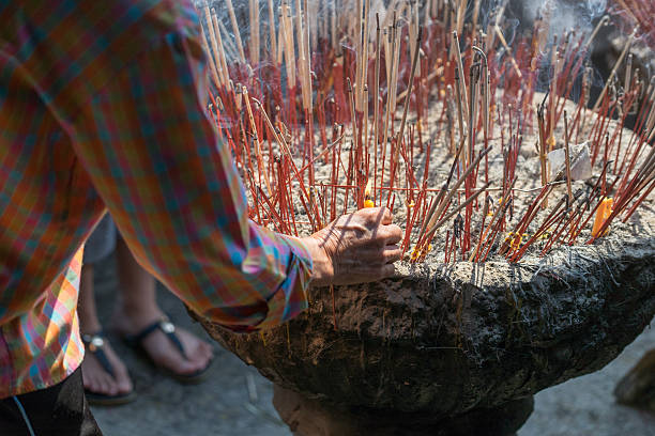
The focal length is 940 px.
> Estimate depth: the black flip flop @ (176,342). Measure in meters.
The camera depth at the black flip flop @ (176,342) is 1.91 meters.
